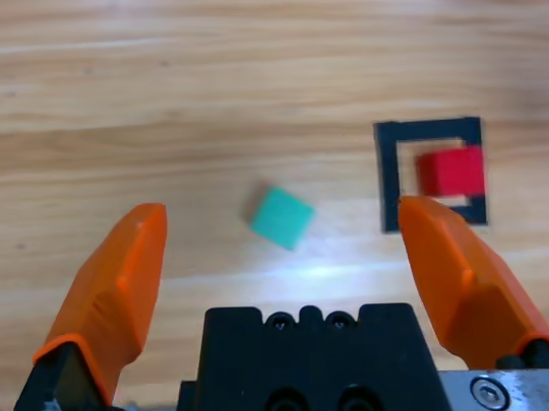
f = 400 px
Question: What gripper opening do I need for the green cube at pixel (x=282, y=219)?
Answer: 4.2 cm.

